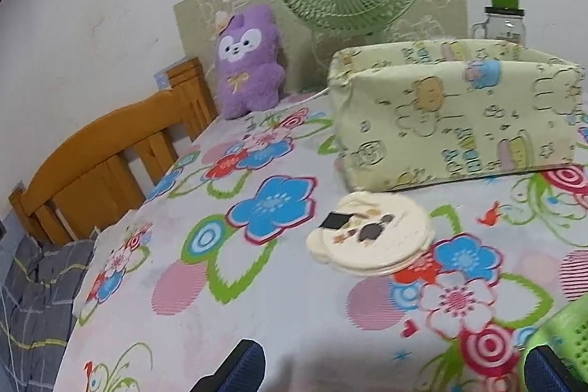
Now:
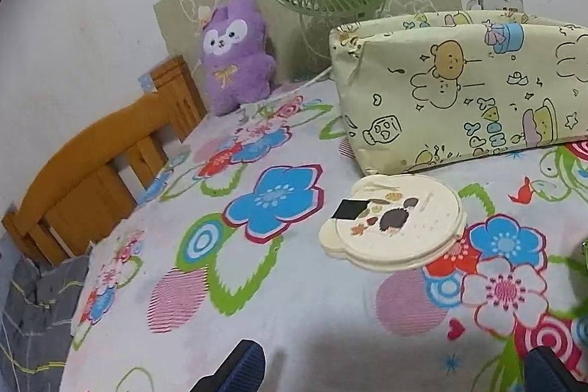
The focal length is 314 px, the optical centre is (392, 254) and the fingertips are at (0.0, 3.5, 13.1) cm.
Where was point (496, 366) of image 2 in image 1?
[438, 364]
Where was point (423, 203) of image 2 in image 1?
[397, 220]
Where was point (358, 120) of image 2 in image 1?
[348, 143]
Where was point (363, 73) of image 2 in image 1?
[353, 103]
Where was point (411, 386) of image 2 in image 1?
[366, 374]
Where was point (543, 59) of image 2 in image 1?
[520, 94]
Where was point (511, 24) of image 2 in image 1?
[492, 61]
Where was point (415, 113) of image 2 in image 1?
[398, 139]
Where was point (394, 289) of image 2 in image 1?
[364, 291]
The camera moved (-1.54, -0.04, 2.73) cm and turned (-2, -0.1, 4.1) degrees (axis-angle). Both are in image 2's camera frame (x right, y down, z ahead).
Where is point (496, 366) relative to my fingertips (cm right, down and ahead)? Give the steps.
Same point in image 1: (438, 364)
Lens distortion: too large to triangulate
Depth by eye ≈ 11.5 cm
Right of the camera ≈ 4.1 cm
Down from the camera ≈ 4.5 cm
From the fingertips = (right, down, depth) − fingertips = (4.1, 4.5, 11.5) − (0.0, 3.5, 13.1) = (4.1, 1.0, -1.6) cm
Between the fingers? maybe
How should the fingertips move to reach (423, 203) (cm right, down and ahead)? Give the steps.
Same point in image 1: (397, 220)
Lens distortion: small
Corrected for the turn = (397, 220) rotated by (2, 0.1, -4.1) degrees = (395, 209)
Shift in x = 395 − 423 = -28 px
Pixels from centre = 395 − 392 = 3 px
Depth = (focal length × move right − pixels from centre × move ahead) ÷ shift = (314 × (-1.54) − 3 × 2.73) ÷ (-28) = (-483.56 − 8.19) ÷ (-28) = -491.75 ÷ (-28) = 17.6 cm
Right of the camera = (x − centre x) × depth ÷ focal length = (423 − 392) × 17.6 ÷ 314 = 1.7 cm
Down from the camera = (y − centre y) × depth ÷ focal length = (203 − 254) × 17.6 ÷ 314 = -2.9 cm
From the fingertips = (right, down, depth) − fingertips = (1.7, -2.9, 17.6) − (0.0, 3.5, 13.1) = (1.7, -6.4, 4.5) cm
Between the fingers? no
